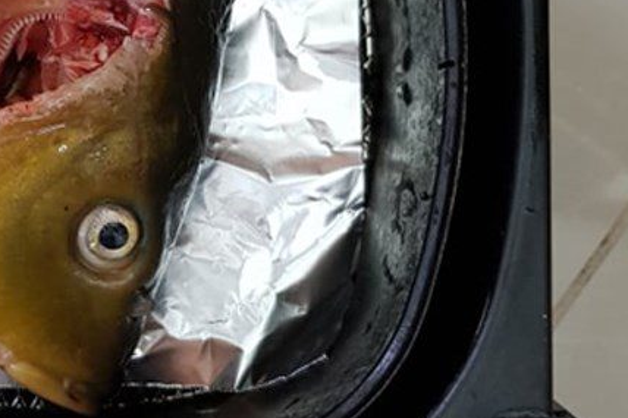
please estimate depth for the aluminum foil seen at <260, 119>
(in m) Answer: about 0.507 meters
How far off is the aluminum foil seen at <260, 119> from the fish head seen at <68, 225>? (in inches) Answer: about 3.2 inches
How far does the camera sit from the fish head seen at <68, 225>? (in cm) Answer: about 44.7 centimeters
